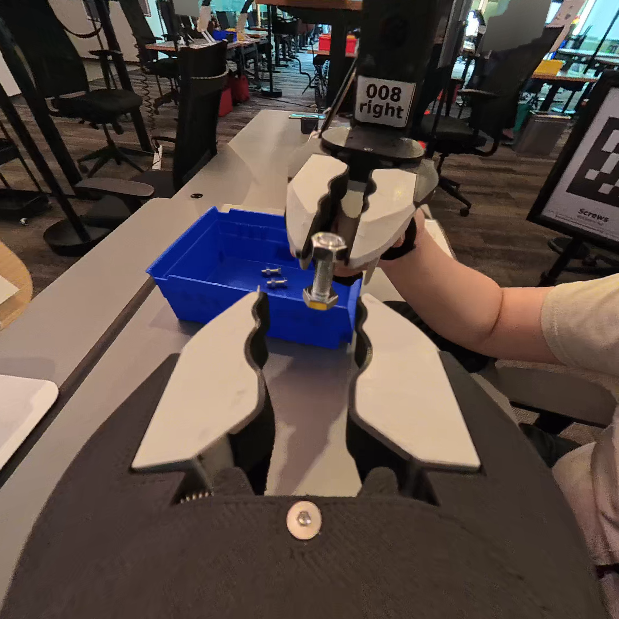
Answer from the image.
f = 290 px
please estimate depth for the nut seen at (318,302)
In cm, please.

Depth: 15.3 cm.

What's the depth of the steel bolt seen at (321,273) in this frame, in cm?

Maybe 14.5 cm.

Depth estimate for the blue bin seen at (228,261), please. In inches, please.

Looks like 23.5 in.

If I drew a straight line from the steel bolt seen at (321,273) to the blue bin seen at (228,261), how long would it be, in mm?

488 mm

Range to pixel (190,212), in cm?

74.3 cm from the camera.

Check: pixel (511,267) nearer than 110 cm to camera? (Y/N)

N

